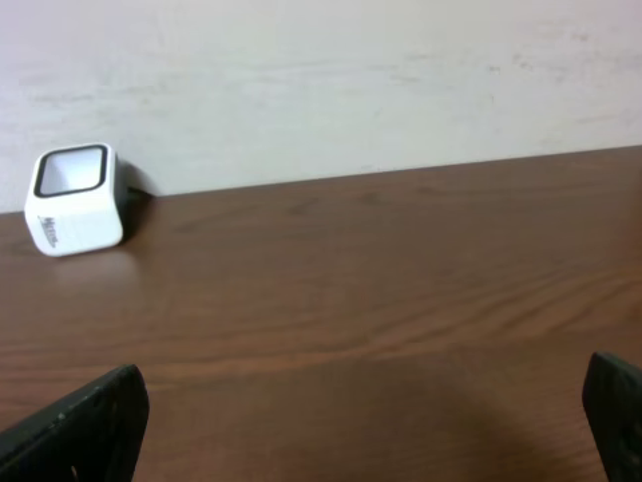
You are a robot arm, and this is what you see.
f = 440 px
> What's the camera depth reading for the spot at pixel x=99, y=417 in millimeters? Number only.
81
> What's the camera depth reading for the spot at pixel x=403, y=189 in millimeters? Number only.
539
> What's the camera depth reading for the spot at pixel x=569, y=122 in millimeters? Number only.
567
